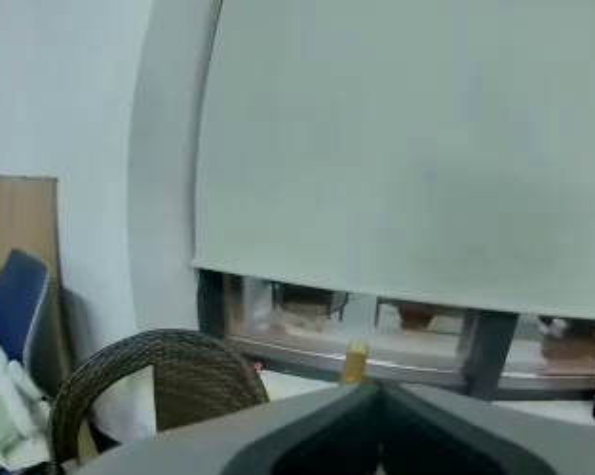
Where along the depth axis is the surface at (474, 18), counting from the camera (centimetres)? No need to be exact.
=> 50 centimetres, roughly.
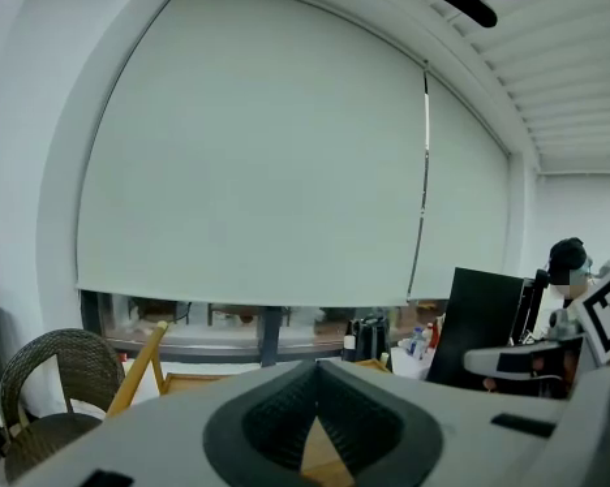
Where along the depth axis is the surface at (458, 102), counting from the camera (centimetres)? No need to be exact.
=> 132 centimetres, roughly.
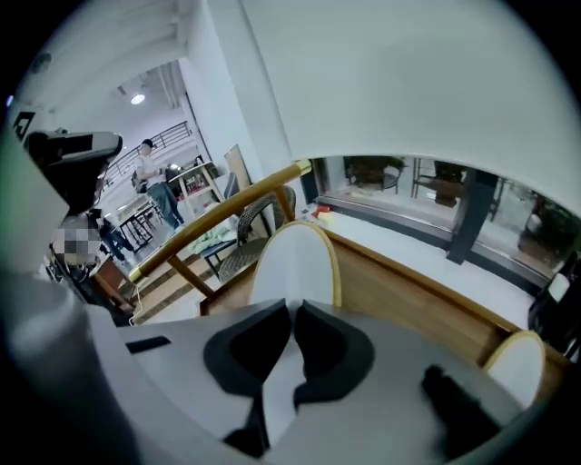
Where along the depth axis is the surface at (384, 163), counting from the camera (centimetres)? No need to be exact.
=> 75 centimetres, roughly.
